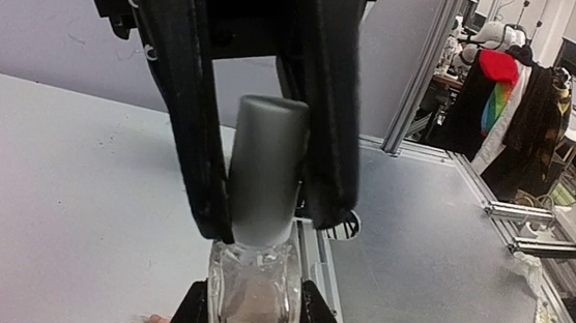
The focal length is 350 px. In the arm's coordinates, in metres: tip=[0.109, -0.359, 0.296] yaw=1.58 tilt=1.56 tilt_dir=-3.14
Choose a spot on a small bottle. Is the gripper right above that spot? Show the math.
Small bottle: at (255, 279)
Spot straight below the gripper: (257, 293)
Error right in the picture: about -0.006 m
Error up in the picture: about -0.012 m, ignoring height (the point only appears above the landing spot because of the viewpoint)
Picture right, in the arm's axes = (cos(yaw), sin(yaw)) = (cos(1.58), sin(1.58)) = (-0.009, 1.000)
Picture up, in the arm's axes = (-sin(yaw), cos(yaw)) = (-1.000, -0.009)
Move = error right * picture right + error up * picture up = -0.006 * (-0.009, 1.000) + (-0.012) * (-1.000, -0.009) = (0.012, -0.006) m
New position = tip + move = (0.109, -0.359) + (0.012, -0.006) = (0.121, -0.365) m
Distance to move = sqrt(0.012^2 + (-0.006)^2) = 0.013 m
Lined up (within 0.02 m)? 0.013 < 0.02, so yes
